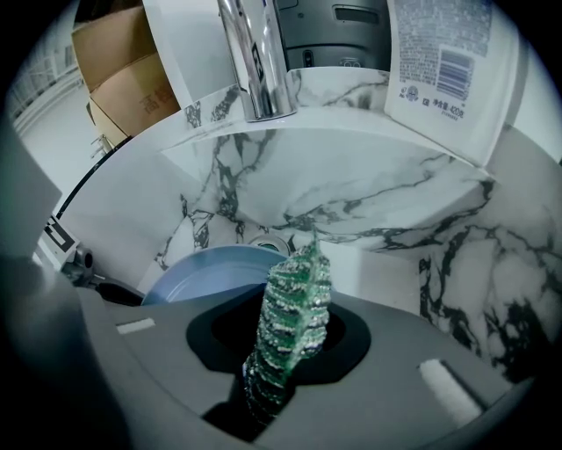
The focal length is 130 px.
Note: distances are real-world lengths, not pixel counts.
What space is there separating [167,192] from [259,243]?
7.59 inches

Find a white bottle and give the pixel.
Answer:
(443, 66)

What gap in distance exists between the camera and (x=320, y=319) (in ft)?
0.198

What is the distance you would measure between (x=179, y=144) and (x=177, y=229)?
16.6cm

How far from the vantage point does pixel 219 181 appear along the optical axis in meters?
0.142

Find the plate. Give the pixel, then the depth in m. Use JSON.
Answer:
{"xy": [211, 269], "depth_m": 0.138}

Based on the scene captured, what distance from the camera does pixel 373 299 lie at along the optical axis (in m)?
0.111

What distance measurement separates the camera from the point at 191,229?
211 mm

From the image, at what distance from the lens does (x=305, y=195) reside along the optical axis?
11.4cm

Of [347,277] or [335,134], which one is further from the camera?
[347,277]

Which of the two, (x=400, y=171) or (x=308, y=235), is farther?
(x=308, y=235)

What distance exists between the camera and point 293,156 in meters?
0.087

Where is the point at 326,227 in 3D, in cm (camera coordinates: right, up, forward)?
(4.8, -0.8, 13.8)

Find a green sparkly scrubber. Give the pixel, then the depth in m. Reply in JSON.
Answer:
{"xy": [292, 321], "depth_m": 0.058}

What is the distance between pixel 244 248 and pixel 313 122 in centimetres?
12.8

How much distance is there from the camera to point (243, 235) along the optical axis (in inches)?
7.40

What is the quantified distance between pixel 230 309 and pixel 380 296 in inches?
5.76

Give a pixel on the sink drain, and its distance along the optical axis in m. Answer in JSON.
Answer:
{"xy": [267, 243], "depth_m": 0.175}

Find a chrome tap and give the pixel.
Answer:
(256, 57)

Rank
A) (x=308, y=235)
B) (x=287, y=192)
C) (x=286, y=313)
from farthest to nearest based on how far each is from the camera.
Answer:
(x=308, y=235) → (x=287, y=192) → (x=286, y=313)

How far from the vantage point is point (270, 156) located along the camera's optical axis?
0.093 m

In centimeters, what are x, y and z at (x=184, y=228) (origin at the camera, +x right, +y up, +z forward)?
(-18.3, -1.6, 21.6)
